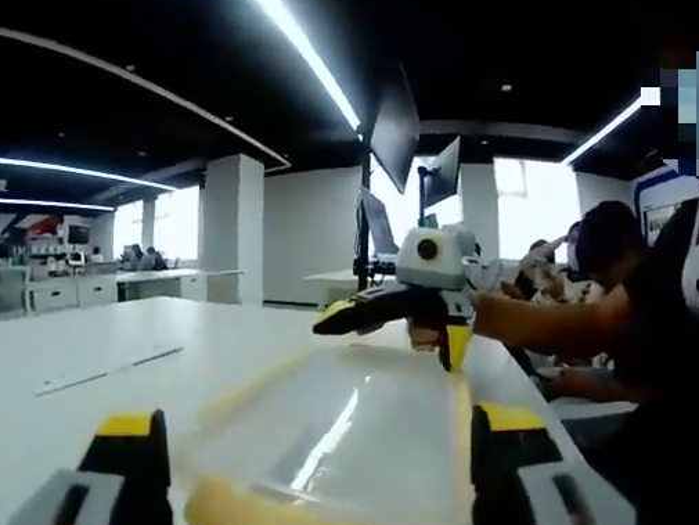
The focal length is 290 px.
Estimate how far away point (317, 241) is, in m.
5.221
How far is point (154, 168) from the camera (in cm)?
441.1
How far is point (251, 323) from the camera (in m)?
0.704
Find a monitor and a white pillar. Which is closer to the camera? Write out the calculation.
Monitor: pixel (396, 129), depth ≈ 86.1 cm
White pillar: pixel (233, 184), depth ≈ 429.0 cm
Compare the depths: 86.1 < 429.0
Closer: monitor
